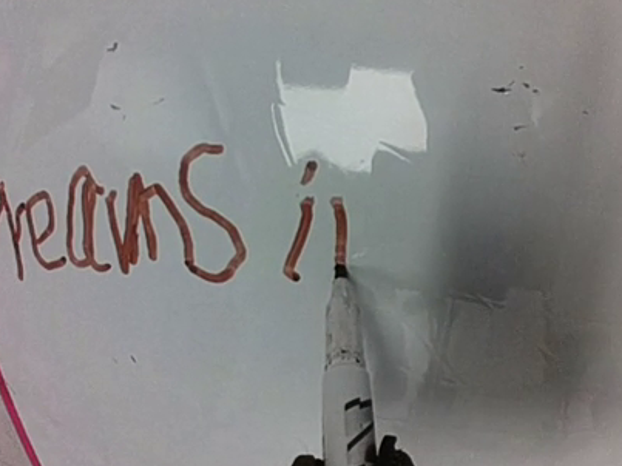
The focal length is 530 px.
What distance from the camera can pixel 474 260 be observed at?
135mm

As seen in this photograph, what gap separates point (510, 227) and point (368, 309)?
0.045 m

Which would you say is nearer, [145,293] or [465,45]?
[465,45]

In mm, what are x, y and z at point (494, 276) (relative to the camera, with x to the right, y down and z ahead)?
(48, 12, 135)

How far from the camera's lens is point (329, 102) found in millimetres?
130

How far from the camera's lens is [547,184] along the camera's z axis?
123mm

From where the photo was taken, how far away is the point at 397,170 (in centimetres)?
13.2

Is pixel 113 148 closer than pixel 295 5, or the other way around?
pixel 295 5

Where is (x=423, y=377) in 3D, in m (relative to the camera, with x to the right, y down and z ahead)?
(0.033, 0.043, 0.151)

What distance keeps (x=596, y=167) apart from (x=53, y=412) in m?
0.224

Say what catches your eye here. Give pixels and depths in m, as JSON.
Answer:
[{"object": "white marker", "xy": [346, 371], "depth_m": 0.107}]

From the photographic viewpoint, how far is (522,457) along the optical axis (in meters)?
0.151

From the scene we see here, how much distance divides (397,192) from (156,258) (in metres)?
0.077

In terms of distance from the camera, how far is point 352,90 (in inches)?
5.01

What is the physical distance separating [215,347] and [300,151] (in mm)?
71

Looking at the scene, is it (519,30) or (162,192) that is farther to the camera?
(162,192)

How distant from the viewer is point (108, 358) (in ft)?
0.599

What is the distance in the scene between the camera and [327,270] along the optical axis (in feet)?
0.483
